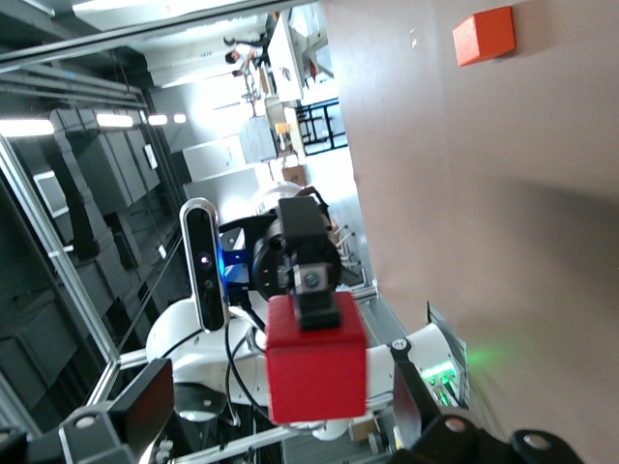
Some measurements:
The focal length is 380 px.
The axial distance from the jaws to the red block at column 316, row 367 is 0.8 in.
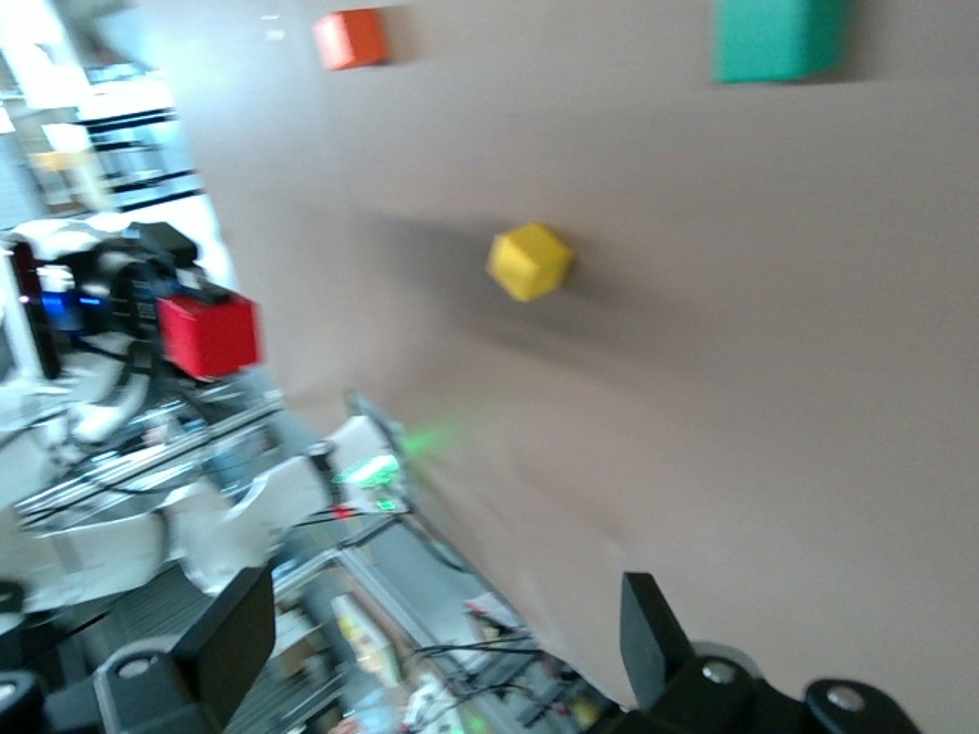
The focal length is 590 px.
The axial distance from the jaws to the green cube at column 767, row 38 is 7.0 in.
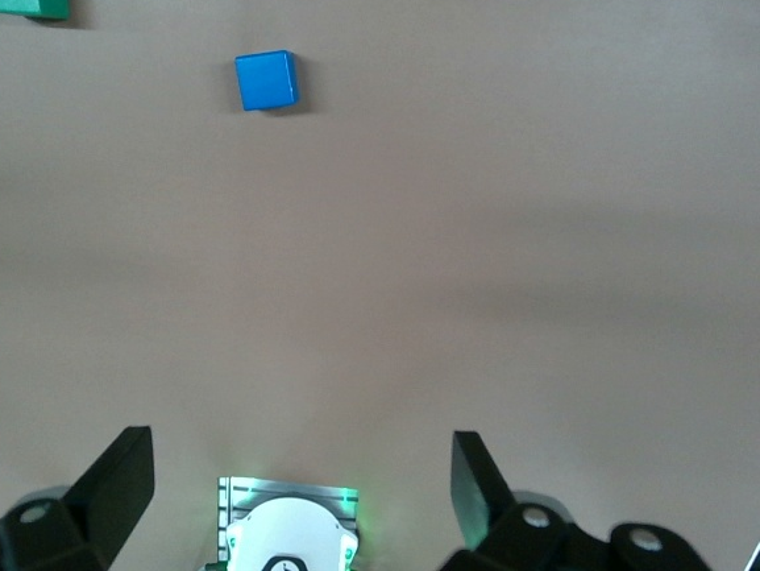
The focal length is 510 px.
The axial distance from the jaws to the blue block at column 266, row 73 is 13.5 in.
